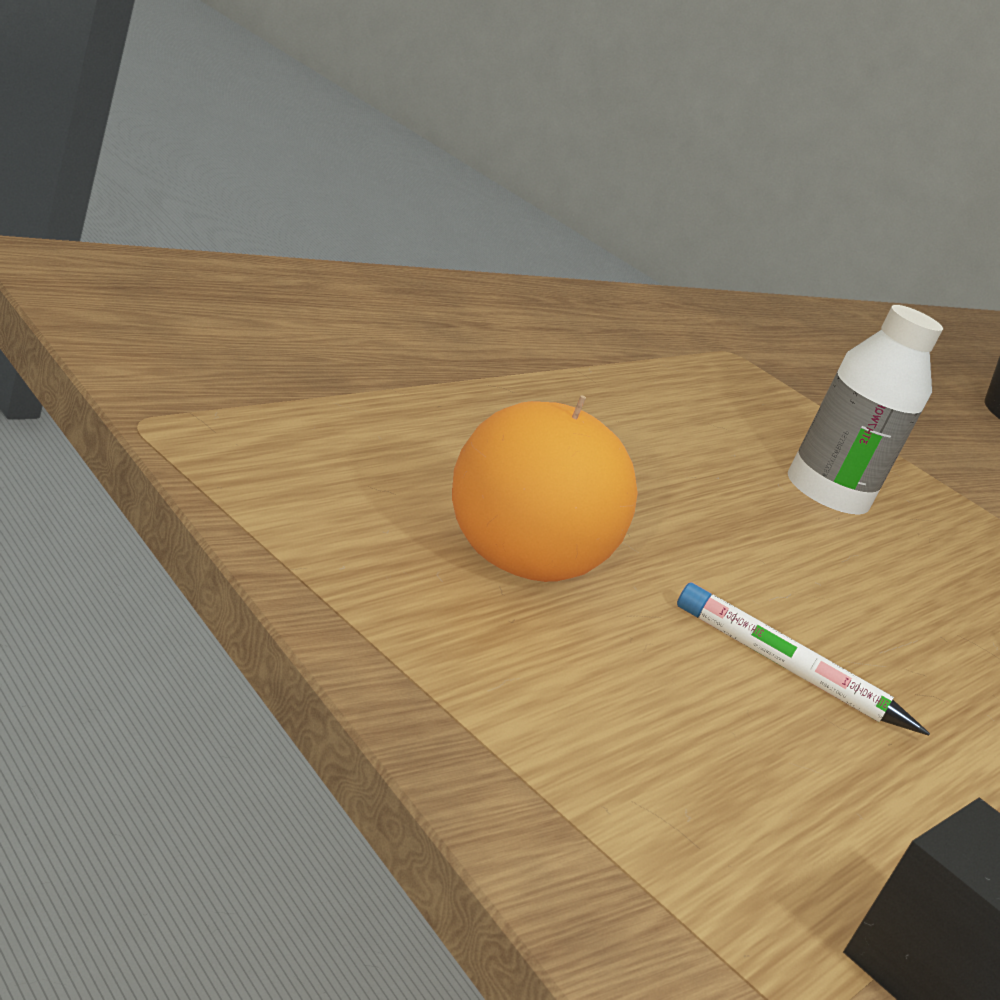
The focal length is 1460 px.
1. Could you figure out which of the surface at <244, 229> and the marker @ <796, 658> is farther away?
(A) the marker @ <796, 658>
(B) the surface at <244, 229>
(B)
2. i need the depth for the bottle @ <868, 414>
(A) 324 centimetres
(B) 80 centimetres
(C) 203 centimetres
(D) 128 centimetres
(B)
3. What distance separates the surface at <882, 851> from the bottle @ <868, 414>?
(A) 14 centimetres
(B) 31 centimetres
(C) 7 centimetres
(B)
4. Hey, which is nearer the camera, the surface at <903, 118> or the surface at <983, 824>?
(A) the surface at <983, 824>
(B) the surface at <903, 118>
(A)
